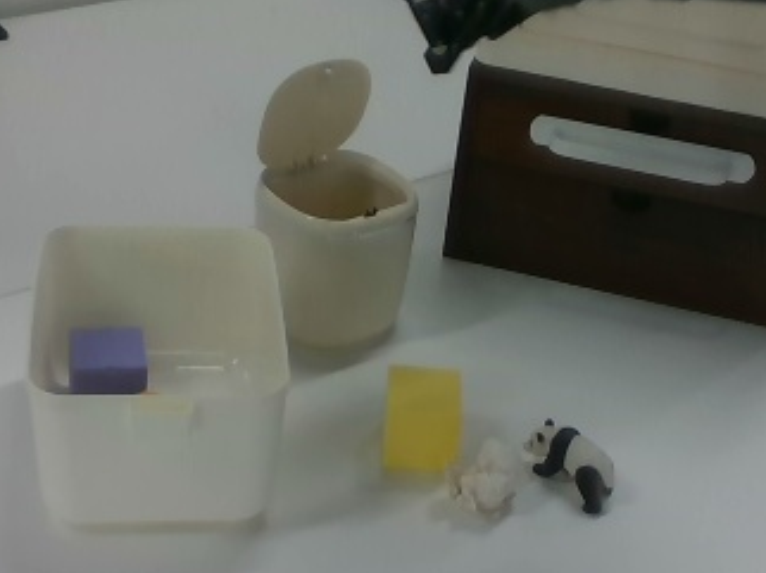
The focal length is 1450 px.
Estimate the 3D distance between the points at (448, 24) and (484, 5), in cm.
5.6
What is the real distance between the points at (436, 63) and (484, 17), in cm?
6.0
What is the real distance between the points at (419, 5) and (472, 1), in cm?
4.1
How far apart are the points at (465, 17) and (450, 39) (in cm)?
3.1
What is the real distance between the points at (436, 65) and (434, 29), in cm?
6.4
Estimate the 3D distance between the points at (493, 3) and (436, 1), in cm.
4.9
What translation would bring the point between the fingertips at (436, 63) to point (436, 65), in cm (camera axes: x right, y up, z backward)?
-0.1, -0.4, 1.4
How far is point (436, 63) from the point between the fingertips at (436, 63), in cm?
1.6
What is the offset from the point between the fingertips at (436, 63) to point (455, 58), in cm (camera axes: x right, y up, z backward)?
1.4, 0.0, 2.0
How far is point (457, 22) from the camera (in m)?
1.116
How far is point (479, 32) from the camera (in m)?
1.138
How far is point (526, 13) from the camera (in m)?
1.139
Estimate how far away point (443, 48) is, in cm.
115.1
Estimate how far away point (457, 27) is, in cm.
111.6
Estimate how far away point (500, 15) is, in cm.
111.7
